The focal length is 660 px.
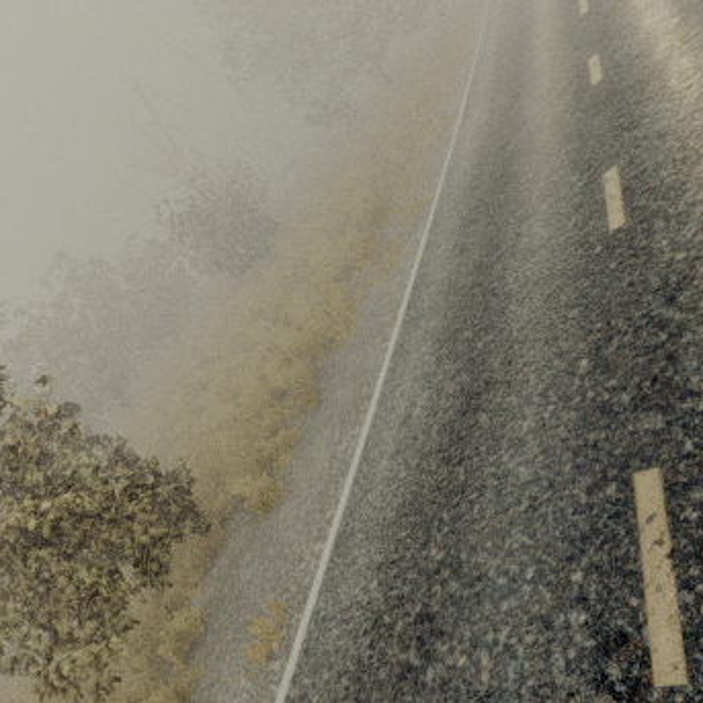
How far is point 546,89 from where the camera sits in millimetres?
13257

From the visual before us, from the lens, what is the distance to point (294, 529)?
8616 millimetres

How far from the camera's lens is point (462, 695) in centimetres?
450

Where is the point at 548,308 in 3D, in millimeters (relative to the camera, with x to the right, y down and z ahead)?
(2009, -455, 7304)

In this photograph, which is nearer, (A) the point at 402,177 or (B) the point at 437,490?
(B) the point at 437,490

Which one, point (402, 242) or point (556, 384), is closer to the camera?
point (556, 384)

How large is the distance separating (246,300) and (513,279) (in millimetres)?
16225

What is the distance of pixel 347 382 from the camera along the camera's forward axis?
1097 cm

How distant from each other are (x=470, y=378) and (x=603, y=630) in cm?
365

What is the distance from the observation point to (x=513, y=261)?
28.9ft

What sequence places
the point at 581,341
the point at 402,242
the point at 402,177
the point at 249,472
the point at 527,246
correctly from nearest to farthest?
the point at 581,341, the point at 527,246, the point at 249,472, the point at 402,242, the point at 402,177

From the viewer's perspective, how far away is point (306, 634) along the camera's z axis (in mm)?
6447

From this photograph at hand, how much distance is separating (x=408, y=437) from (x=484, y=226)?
4353 mm

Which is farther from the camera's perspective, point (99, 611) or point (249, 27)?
point (249, 27)

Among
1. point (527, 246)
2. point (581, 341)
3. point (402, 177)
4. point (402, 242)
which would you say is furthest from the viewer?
point (402, 177)

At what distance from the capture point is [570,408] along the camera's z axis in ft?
19.1

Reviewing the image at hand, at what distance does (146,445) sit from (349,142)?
864 inches

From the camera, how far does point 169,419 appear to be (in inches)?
774

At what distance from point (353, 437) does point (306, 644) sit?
334 cm

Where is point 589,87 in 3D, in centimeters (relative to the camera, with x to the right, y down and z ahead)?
(375, -430, 1139)

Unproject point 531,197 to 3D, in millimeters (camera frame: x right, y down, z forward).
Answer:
(2487, -2198, 9879)

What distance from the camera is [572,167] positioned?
31.3 ft

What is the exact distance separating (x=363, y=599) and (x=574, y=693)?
96.8 inches
